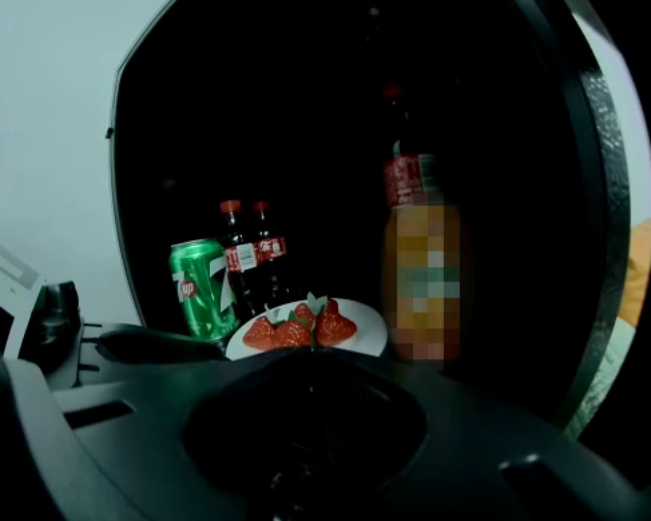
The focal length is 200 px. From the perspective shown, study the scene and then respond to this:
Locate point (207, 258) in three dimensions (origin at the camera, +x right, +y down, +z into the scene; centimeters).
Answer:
(-11.8, -0.1, 18.5)

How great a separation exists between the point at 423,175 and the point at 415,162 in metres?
0.013

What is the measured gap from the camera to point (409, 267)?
0.119 m

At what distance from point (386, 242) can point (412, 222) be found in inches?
0.96

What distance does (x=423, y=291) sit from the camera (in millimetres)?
116

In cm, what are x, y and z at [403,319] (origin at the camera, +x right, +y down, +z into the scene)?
(5.2, 4.0, 12.9)

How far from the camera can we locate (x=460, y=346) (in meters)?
0.114

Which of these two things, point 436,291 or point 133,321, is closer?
point 436,291

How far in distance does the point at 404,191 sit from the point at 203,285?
0.686 ft

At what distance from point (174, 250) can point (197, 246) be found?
0.027 metres

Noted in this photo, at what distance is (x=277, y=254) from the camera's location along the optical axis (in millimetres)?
293

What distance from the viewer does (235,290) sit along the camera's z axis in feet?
0.773

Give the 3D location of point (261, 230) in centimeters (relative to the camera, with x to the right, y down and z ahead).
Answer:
(-9.4, -4.4, 28.5)

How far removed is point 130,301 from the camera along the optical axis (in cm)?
17.0

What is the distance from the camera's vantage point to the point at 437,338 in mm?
116

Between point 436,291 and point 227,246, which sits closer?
point 436,291

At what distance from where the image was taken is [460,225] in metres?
0.107

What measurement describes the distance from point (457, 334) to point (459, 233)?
0.063 m

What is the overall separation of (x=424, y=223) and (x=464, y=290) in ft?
0.156

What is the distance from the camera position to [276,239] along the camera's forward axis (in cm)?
29.2
